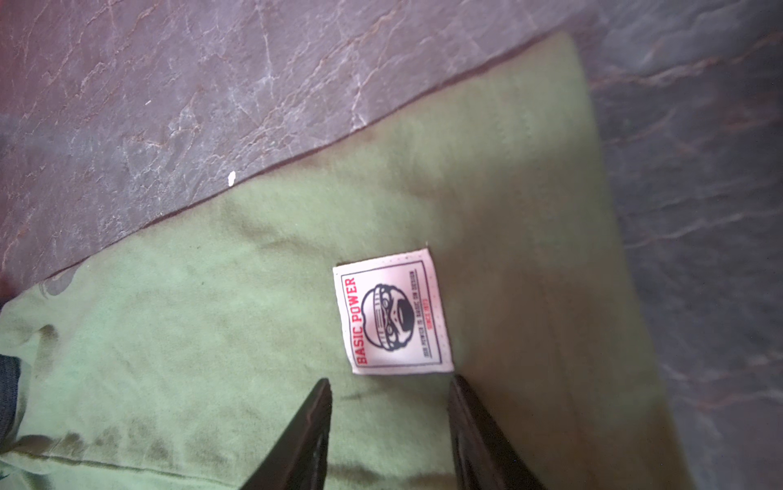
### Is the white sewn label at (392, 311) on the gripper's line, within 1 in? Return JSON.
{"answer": true}

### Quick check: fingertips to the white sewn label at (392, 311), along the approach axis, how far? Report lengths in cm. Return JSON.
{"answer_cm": 2.3}

